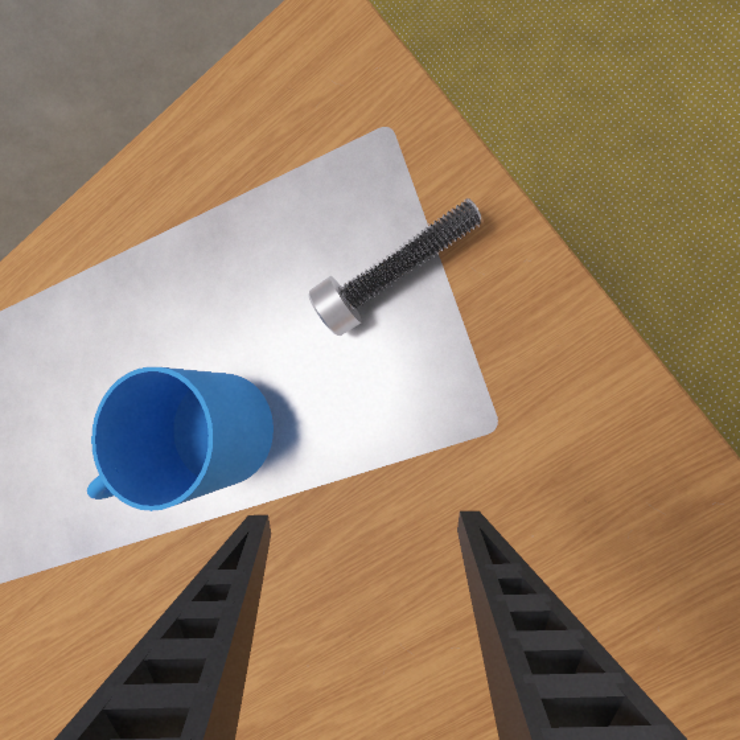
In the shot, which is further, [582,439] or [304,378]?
[304,378]

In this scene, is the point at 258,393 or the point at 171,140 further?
the point at 171,140

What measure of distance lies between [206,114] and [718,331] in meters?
0.87

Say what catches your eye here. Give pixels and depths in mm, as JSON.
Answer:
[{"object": "bolt", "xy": [361, 288], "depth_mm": 293}, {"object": "mug", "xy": [172, 436], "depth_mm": 345}]

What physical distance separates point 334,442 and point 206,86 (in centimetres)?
30.8

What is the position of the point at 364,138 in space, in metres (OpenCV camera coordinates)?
(-0.004, -0.171, 0.326)

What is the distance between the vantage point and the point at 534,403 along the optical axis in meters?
0.29

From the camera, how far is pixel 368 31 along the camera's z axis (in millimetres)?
331

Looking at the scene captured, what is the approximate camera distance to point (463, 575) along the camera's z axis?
292mm

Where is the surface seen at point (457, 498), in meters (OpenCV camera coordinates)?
(0.059, 0.086, 0.295)

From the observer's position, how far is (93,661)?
14.09 inches

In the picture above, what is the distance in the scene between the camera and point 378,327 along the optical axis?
1.034 feet

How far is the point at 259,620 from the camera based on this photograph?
0.33 meters

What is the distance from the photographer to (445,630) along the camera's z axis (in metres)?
0.29

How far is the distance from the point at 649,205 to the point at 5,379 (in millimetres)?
1000

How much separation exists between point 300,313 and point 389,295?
0.224 ft

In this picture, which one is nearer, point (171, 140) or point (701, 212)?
point (171, 140)

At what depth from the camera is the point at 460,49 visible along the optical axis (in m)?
0.93
